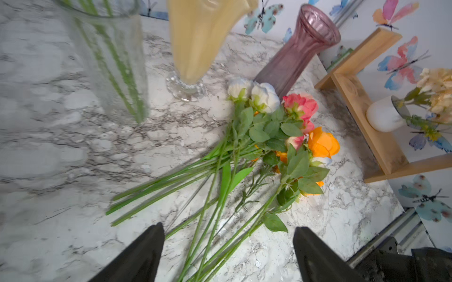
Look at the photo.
Question: If the yellow vase and the pink rose near (300, 105) are sorted by x with reverse=False, which ends up last, the yellow vase or the pink rose near (300, 105)?
Answer: the pink rose

Question: Taking error as where the robot ended minus where it should be, in image x increasing rightward: if it should be at the pink bloom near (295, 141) but ended at the yellow vase, is the error negative or positive?
Answer: negative

Question: Would the pink bloom be in the half of this photo touching the neighbouring image if the neighbour went on the left?
Answer: no

Question: From the camera's point of view, which way should the gripper move to get away from the pink rose near (300, 105), left or right?
Answer: left

Question: If the robot collected items in top-down order as shown in the photo, which of the yellow vase or the pink bloom would be collected later?
Answer: the pink bloom

Question: Suppose the gripper picks items starting from the bottom of the frame and working up. Which of the pink rose near (300, 105) or the yellow vase does it pick first?
Answer: the pink rose

